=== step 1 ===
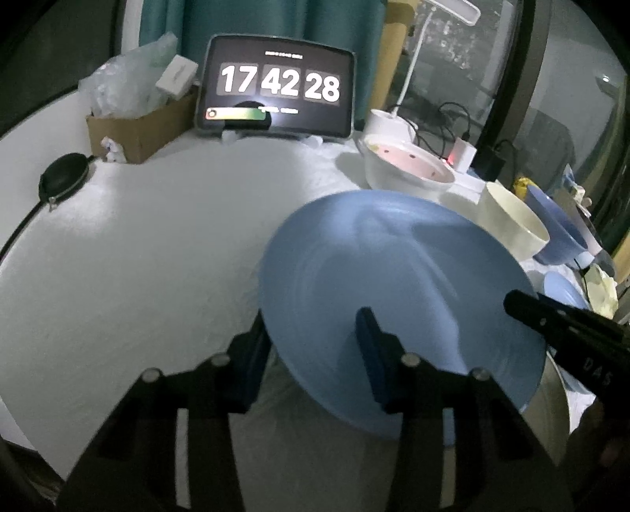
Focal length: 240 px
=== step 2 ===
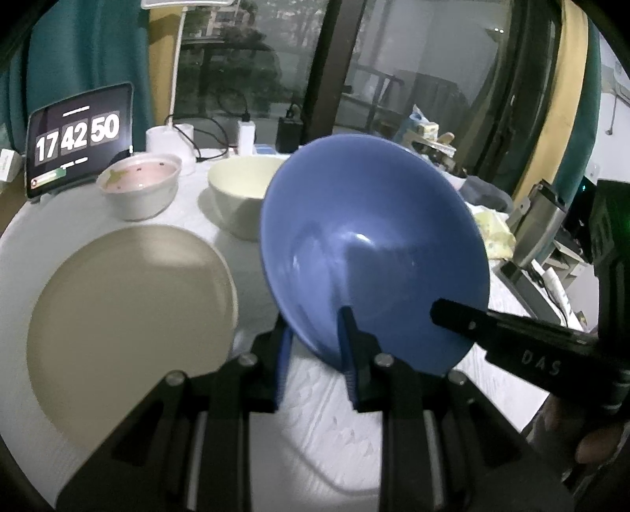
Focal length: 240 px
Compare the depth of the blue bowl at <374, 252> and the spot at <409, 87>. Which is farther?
The spot at <409, 87>.
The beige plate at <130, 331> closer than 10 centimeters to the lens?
No.
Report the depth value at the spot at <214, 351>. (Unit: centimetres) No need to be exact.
~15 centimeters.
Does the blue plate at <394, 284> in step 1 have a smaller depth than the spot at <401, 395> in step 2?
No.
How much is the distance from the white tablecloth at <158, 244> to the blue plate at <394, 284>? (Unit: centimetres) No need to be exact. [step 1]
~18 centimeters.
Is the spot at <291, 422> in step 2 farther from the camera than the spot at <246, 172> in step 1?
No.
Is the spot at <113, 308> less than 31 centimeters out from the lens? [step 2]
Yes.
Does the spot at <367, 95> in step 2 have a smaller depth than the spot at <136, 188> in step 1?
No.
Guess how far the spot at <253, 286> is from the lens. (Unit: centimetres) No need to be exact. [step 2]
~22 centimeters.
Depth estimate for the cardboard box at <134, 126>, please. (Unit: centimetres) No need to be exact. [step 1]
~20 centimeters.
